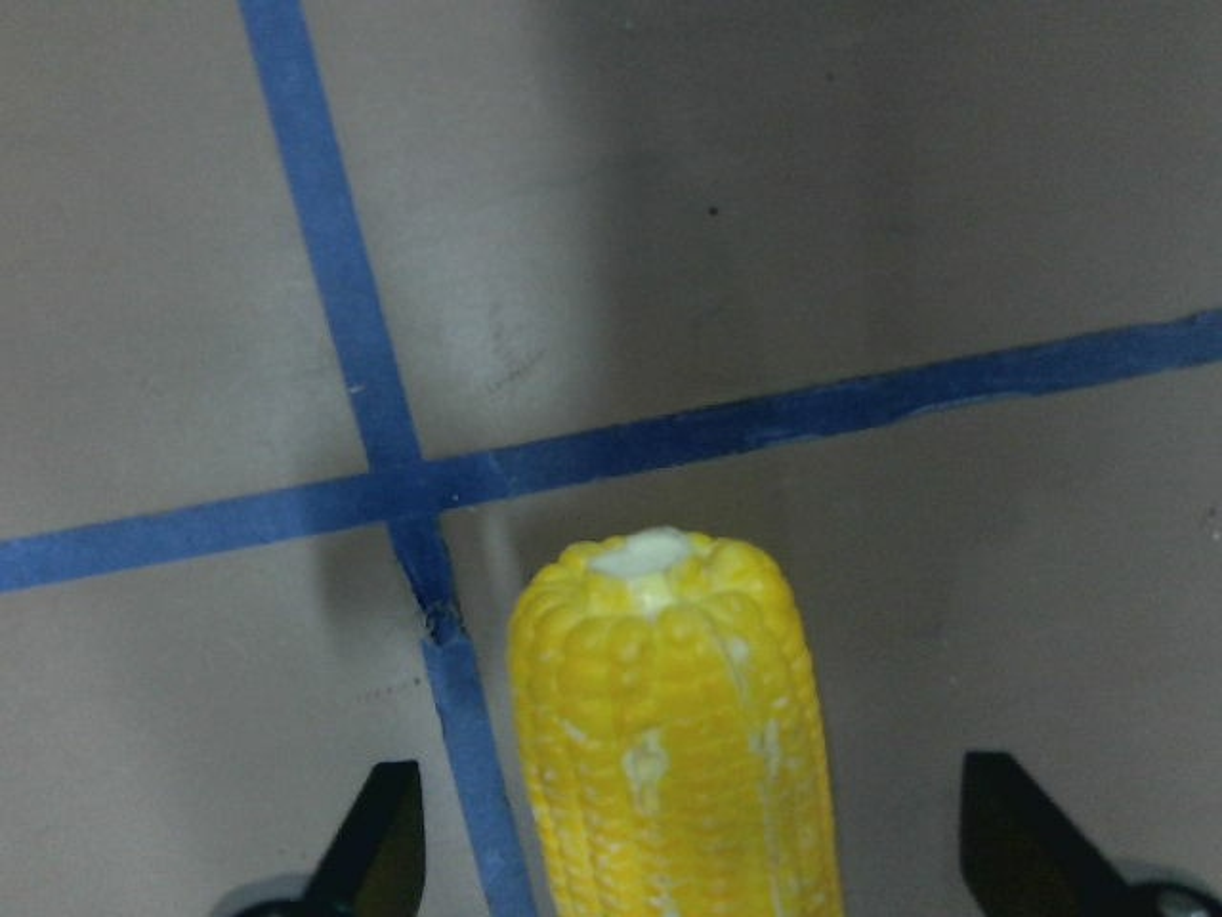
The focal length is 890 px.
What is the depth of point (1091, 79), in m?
0.15
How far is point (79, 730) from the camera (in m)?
0.17
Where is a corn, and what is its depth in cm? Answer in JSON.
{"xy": [669, 717], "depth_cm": 13.0}
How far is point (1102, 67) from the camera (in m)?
0.15
